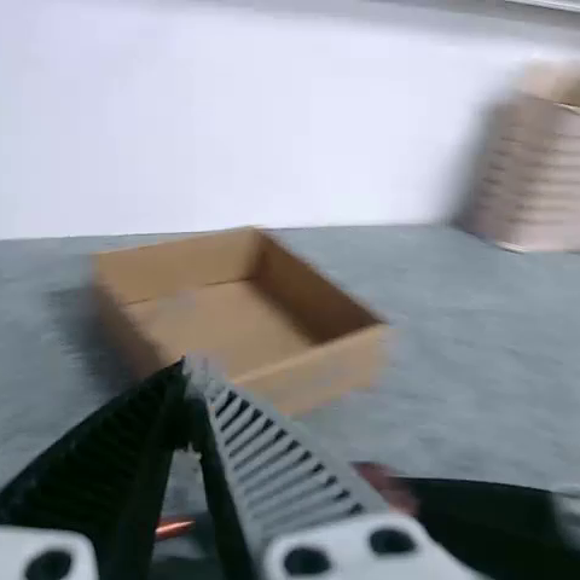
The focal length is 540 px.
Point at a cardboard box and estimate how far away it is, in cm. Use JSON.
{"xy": [227, 296], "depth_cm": 45.9}
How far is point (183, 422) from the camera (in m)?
0.121
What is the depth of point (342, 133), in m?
0.573
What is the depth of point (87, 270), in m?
0.472
